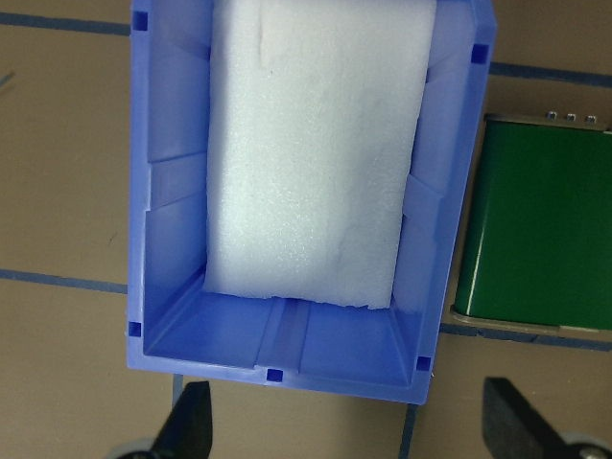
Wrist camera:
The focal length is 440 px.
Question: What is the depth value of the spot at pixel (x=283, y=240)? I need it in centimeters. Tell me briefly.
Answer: Its depth is about 38.4 cm.

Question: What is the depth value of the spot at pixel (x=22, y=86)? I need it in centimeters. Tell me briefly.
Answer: Its depth is about 40.1 cm.

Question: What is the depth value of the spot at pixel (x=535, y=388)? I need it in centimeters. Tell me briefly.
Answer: Its depth is about 43.5 cm.

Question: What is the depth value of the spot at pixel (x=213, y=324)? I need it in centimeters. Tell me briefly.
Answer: Its depth is about 34.9 cm.

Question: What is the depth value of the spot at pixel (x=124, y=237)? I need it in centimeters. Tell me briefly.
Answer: Its depth is about 42.6 cm.

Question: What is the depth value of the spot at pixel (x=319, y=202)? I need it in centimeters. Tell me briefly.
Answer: Its depth is about 37.6 cm.

